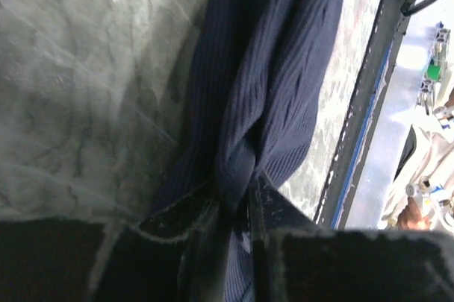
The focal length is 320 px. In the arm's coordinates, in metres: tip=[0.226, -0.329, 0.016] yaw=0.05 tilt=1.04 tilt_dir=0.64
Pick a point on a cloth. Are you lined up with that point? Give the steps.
Cloth: at (264, 48)
Spot straight below the gripper: (229, 158)
Offset right in the picture: about -0.005 m (measured in the arm's xy plane; from this camera angle, the point appears right of the landing spot)
Offset up in the picture: about 0.054 m
Picture right, in the arm's axes = (cos(yaw), sin(yaw)) = (cos(0.05), sin(0.05)) = (0.999, 0.050)
Picture up, in the arm's axes = (-sin(yaw), cos(yaw)) = (-0.050, 0.999)
Move = offset right * picture right + offset up * picture up = -0.005 * (0.999, 0.050) + 0.054 * (-0.050, 0.999) = (-0.008, 0.054) m
Target = tip + move = (0.226, -0.329) + (-0.008, 0.054) = (0.218, -0.275) m
Length of the move = sqrt((-0.008)^2 + 0.054^2) = 0.055 m
Lined up (within 0.02 m)? 0.055 >= 0.02, so no
